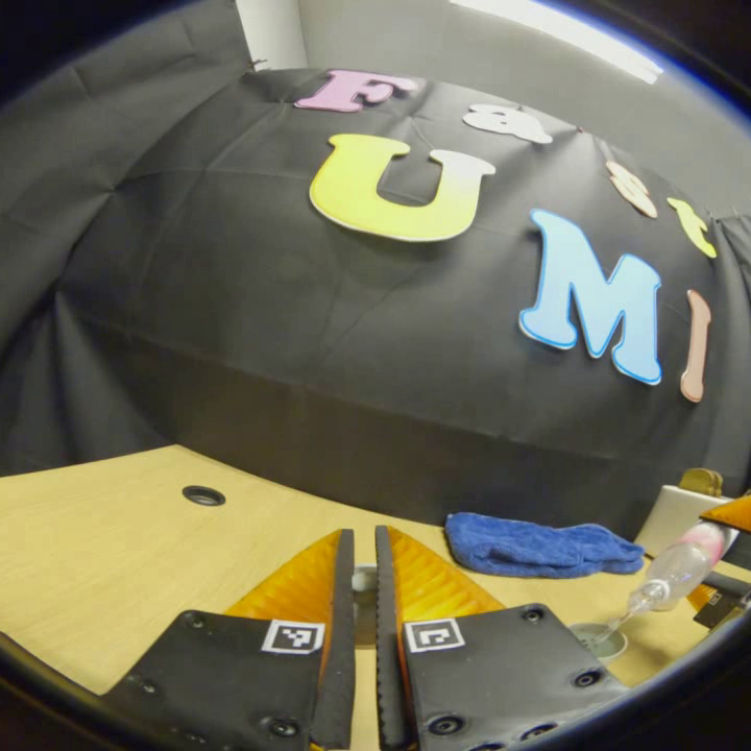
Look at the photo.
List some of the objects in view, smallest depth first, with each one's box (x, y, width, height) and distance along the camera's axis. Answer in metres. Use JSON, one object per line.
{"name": "blue towel", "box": [445, 513, 199, 65], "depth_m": 0.385}
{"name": "blue letter M", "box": [519, 210, 142, 175], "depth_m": 0.519}
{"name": "yellow letter U", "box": [310, 134, 185, 108], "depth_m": 0.524}

